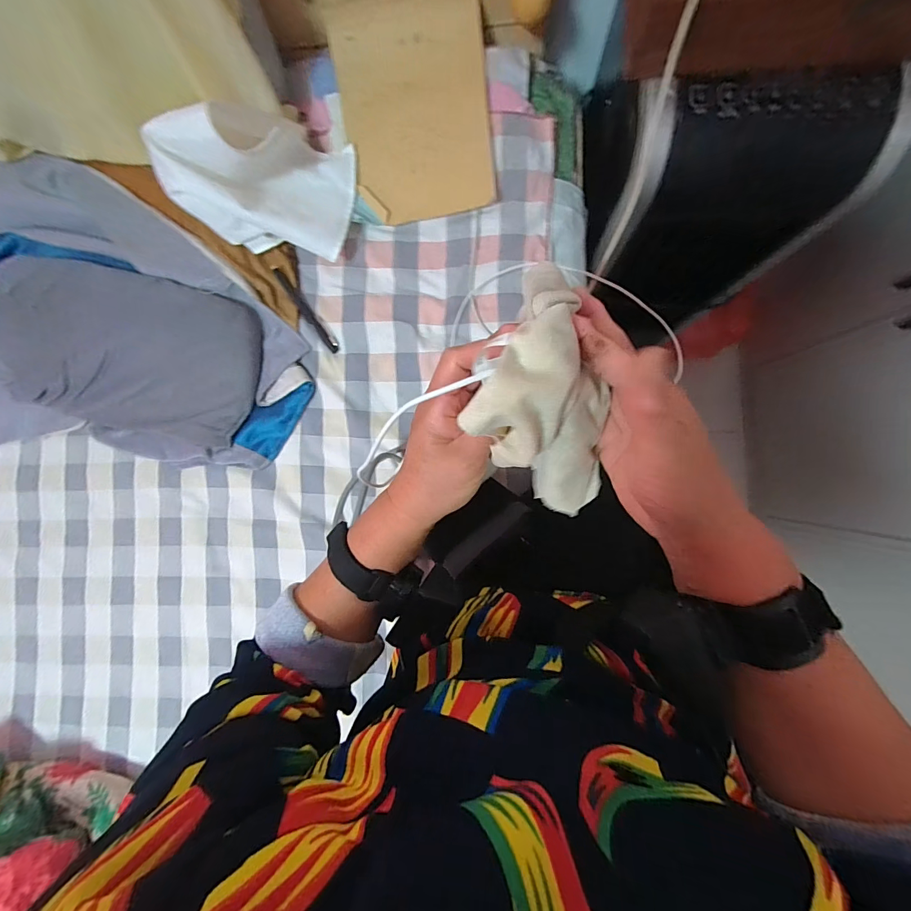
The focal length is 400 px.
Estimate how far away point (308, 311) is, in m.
0.53
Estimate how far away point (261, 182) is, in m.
0.40
